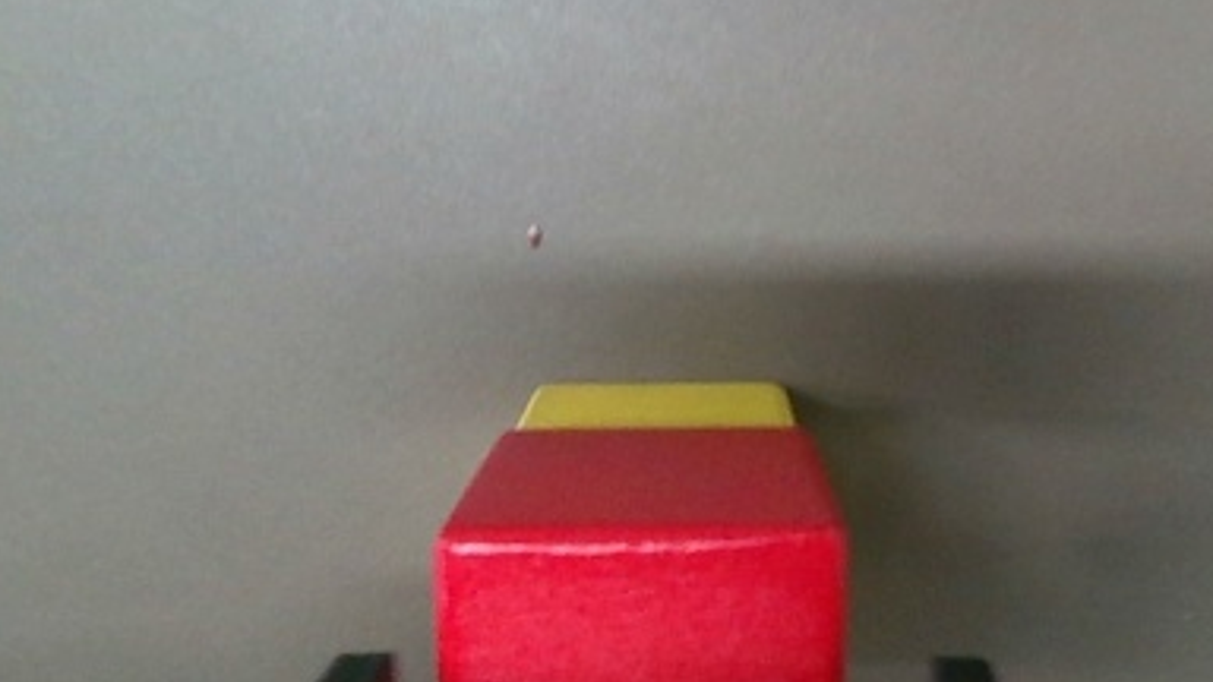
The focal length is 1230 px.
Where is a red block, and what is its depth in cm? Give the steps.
Position in the image: (636, 579)
Endpoints: (441, 666), (842, 660)
Size in the image = √((842 - 441)² + (666 - 660)²) = 401 px
Actual size ≈ 4.6 cm
Depth = focal length · actual size / size in the image = 1230 · 4.6 / 401 = 14.1 cm
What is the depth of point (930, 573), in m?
0.251
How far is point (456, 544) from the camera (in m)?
0.137
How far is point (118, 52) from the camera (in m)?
0.232
